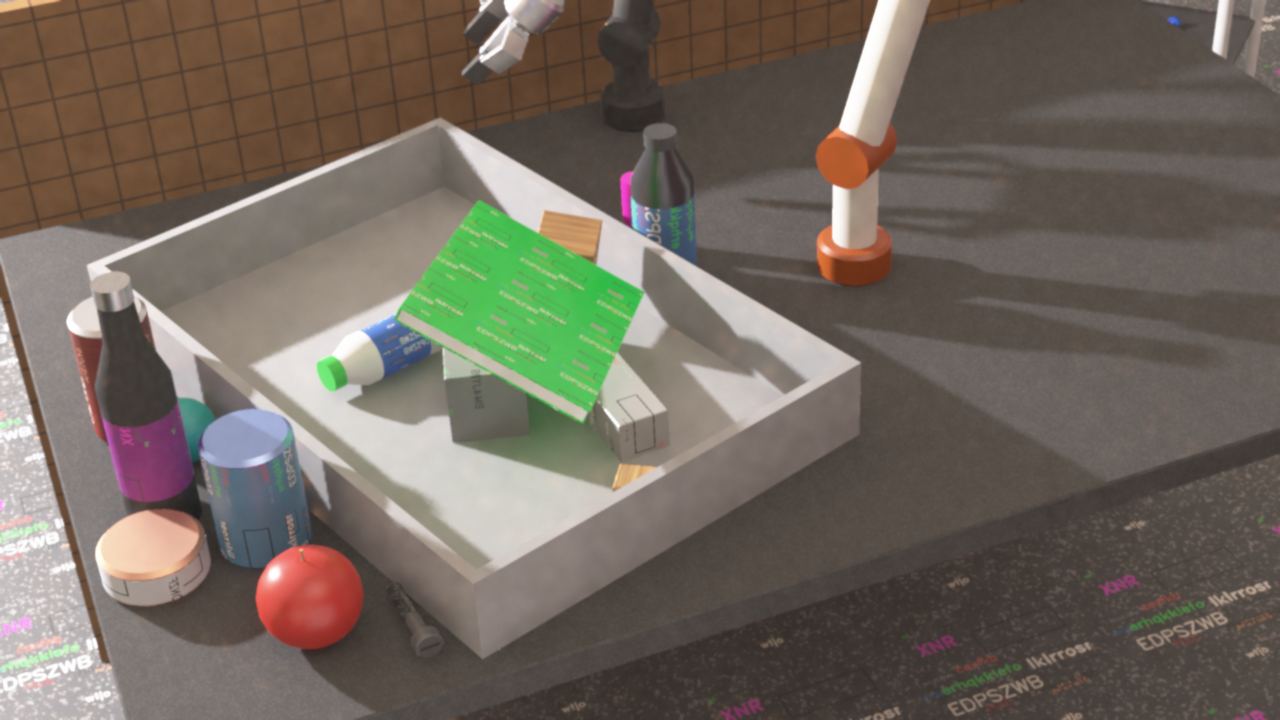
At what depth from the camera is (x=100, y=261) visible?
1.83 m

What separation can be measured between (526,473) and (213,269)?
0.44 meters

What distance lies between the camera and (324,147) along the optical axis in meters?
2.19

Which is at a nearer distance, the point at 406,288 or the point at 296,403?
the point at 296,403

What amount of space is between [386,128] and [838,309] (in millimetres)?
621

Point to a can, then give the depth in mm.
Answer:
[153, 557], 1548 mm

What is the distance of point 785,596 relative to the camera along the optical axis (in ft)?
5.08

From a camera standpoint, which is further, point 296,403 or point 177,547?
point 296,403

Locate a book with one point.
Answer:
[523,310]

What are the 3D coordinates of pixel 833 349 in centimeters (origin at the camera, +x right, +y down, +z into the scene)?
(16.2, -0.9, 166.6)

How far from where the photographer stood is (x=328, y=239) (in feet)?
6.51

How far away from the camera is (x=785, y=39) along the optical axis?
2344 millimetres

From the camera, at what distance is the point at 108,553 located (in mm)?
1554

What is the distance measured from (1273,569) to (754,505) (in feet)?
3.67

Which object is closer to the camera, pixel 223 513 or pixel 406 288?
pixel 223 513

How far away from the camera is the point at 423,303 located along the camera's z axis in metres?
1.57

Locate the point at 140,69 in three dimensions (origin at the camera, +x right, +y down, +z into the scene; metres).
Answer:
(-0.517, -0.301, 2.056)

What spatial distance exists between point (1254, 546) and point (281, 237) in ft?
4.32

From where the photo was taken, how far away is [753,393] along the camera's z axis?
174.2 centimetres
